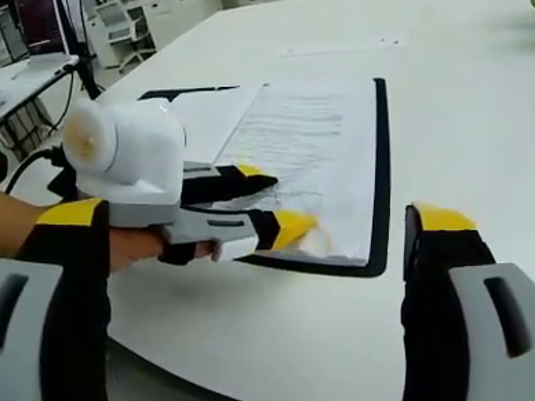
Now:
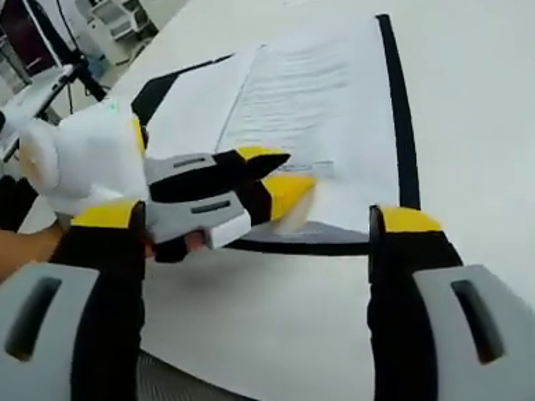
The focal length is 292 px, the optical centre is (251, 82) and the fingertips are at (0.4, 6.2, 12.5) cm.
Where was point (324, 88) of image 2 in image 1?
[319, 134]
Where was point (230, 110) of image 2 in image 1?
[229, 136]
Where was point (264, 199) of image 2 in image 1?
[270, 226]
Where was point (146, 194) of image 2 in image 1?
[178, 196]
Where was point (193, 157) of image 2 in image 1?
[200, 166]
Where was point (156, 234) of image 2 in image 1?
[172, 235]
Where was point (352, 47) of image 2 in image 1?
[348, 103]
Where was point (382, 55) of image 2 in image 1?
[374, 115]
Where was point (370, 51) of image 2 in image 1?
[363, 109]
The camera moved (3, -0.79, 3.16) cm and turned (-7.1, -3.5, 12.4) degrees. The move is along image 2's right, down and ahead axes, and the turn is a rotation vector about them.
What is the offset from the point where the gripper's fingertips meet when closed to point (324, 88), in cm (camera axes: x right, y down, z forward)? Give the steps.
In image 1: (319, 134)
Lens distortion: small
Corrected for the turn = (319, 134) rotated by (7.1, 3.5, -12.4) degrees = (343, 80)
Disparity in x = 343 - 324 = 19 px
Pixels from centre = 343 - 251 = 92 px
Depth = (focal length * move right - pixels from centre * move ahead) / disparity = (292 * 3 - 92 * 3.16) / 19 = (876 - 290.72) / 19 = 585.28 / 19 = 30.8 cm
Right of the camera ~ 7.9 cm
Down from the camera ~ 0.6 cm
Offset = (right, down, depth) - fingertips = (7.9, 0.6, 30.8) - (0.4, 6.2, 12.5) = (7.5, -5.6, 18.3) cm
Between the fingers? no
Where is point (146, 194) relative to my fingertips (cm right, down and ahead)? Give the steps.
In image 1: (178, 196)
Lens distortion: too large to triangulate
Estimated depth ~ 14.4 cm
Right of the camera ~ -5.7 cm
Down from the camera ~ 6.1 cm
Offset = (right, down, depth) - fingertips = (-5.7, 6.1, 14.4) - (0.4, 6.2, 12.5) = (-6.1, -0.1, 1.9) cm
Between the fingers? no
